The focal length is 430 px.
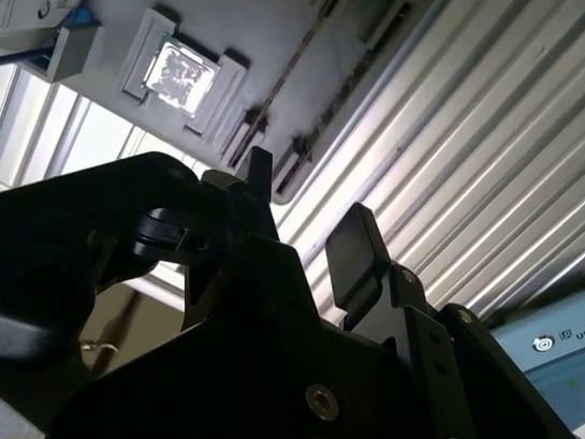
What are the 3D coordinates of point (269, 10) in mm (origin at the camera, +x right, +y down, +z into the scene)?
(-13, -122, 243)

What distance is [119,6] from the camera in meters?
0.243

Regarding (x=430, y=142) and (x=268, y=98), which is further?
(x=430, y=142)

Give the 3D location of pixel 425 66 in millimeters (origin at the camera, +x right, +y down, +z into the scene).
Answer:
(85, -97, 266)

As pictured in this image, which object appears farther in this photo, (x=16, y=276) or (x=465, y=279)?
(x=465, y=279)

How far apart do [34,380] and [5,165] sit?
0.300 meters

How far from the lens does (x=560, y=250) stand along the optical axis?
336 mm

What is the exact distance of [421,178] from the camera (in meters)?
0.306

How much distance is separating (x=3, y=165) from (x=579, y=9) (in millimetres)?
394

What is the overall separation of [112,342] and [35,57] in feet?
1.237

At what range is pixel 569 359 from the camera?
0.349 m

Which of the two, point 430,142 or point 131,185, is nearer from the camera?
point 131,185

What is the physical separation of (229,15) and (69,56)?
93mm

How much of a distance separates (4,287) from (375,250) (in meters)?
0.095

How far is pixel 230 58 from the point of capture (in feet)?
0.818

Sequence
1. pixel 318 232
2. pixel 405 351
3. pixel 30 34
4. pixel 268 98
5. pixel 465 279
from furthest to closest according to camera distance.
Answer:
pixel 465 279
pixel 318 232
pixel 268 98
pixel 30 34
pixel 405 351

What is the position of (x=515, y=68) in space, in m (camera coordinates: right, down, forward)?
(0.142, -0.097, 0.267)

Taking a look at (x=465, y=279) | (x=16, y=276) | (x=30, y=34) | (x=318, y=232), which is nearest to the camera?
(x=16, y=276)

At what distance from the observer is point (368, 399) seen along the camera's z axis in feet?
0.247

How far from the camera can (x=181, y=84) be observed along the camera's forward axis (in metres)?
0.255

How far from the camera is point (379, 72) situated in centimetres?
26.2

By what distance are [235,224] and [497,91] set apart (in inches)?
9.48

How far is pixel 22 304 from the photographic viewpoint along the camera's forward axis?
0.063 m
